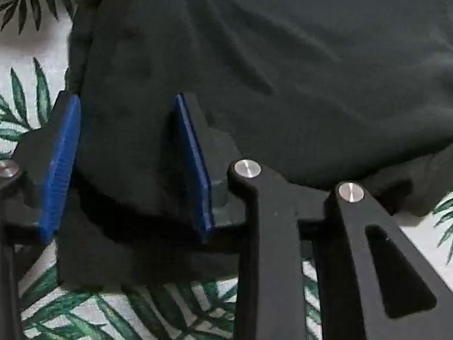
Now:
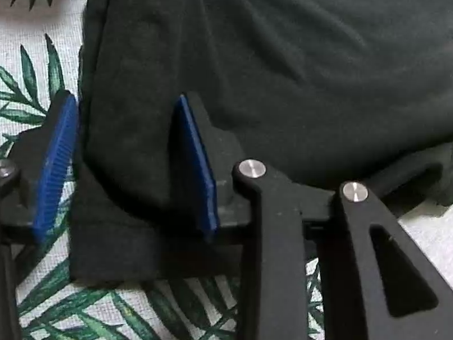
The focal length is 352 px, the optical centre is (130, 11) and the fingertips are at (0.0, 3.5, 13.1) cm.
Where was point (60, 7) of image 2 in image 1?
[48, 31]
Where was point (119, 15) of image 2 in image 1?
[105, 34]
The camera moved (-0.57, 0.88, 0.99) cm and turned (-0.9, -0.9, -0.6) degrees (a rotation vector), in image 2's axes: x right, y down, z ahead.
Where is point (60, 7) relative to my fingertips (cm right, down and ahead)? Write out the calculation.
Same point in image 1: (48, 31)
Lens distortion: small
Without the rotation = (48, 31) rotated by (0.9, 0.9, 0.6) degrees = (54, 25)
Parallax in y = 25 − 7 = 18 px
Pixels from centre = 25 − 11 = 14 px
Depth = (focal length × move down − pixels from centre × move ahead) / parallax = (352 × 0.88 − 14 × 0.99) / 18 = (309.76 − 13.86) / 18 = 295.9 / 18 = 16.4 cm
Right of the camera = (x − centre x) × depth / focal length = (60 − 130) × 16.4 / 352 = -3.3 cm
Down from the camera = (y − centre y) × depth / focal length = (7 − 11) × 16.4 / 352 = -0.2 cm
Offset = (right, down, depth) − fingertips = (-3.3, -0.2, 16.4) − (0.0, 3.5, 13.1) = (-3.3, -3.7, 3.3) cm
Between the fingers? no
